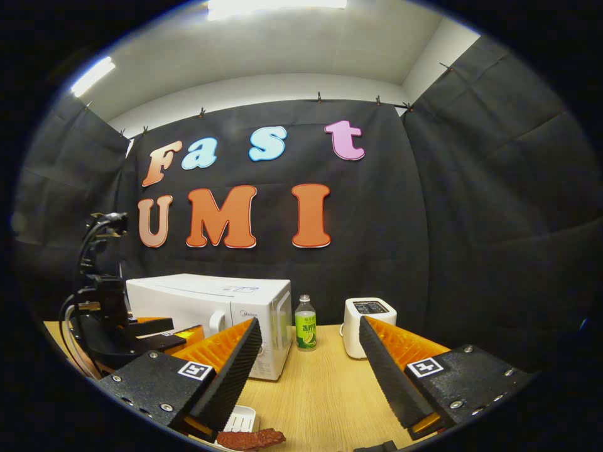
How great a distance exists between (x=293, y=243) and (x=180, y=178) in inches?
27.48

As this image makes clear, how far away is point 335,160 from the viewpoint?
83.1 cm

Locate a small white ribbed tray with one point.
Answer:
(240, 419)

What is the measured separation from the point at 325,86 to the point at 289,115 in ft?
2.611

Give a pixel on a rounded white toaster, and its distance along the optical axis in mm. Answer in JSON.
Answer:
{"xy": [353, 334], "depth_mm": 413}

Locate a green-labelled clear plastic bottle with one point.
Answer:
(305, 322)

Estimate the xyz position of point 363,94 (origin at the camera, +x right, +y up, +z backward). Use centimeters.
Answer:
(49.7, 124.0, -124.7)

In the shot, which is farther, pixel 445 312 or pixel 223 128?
pixel 223 128

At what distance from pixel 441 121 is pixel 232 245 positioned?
118.3 cm

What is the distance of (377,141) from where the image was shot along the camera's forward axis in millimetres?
842

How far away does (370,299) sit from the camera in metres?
0.543

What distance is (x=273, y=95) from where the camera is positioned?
1.051 m

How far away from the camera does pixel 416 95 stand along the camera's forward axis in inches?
50.01

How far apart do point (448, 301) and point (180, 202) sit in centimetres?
130.5

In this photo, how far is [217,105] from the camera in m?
1.053

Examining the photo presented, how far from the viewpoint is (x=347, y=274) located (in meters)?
0.760

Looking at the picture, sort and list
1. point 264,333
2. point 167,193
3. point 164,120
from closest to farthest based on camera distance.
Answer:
point 264,333 → point 167,193 → point 164,120

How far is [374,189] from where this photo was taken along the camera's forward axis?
0.804 meters

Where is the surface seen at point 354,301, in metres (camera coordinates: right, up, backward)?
(0.158, -0.254, -0.542)

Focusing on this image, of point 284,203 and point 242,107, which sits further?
point 242,107
